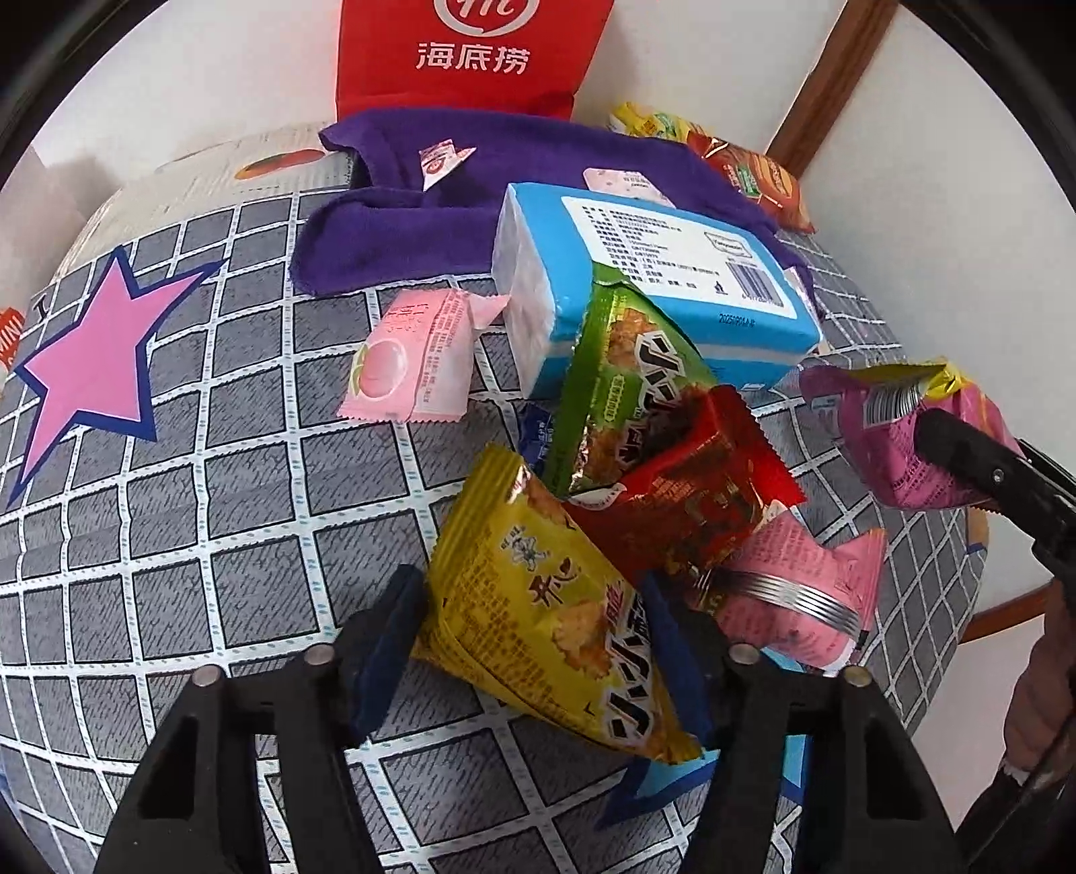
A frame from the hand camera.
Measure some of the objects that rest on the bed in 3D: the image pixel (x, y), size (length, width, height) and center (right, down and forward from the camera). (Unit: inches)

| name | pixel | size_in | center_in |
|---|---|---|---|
| blue snack wrapper | [686, 685] | [1.6, 0.2, 2.6] | [1.0, 2.2, 3.8] |

